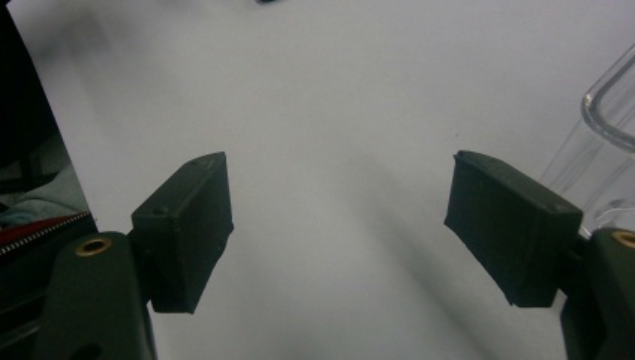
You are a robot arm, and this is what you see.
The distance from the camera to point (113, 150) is 235 millimetres.
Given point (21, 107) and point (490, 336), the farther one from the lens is point (21, 107).
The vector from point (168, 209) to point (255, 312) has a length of 101 millimetres.
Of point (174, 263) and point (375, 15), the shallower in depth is point (174, 263).
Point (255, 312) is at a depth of 154 millimetres.
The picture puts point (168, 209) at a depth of 70 millimetres.
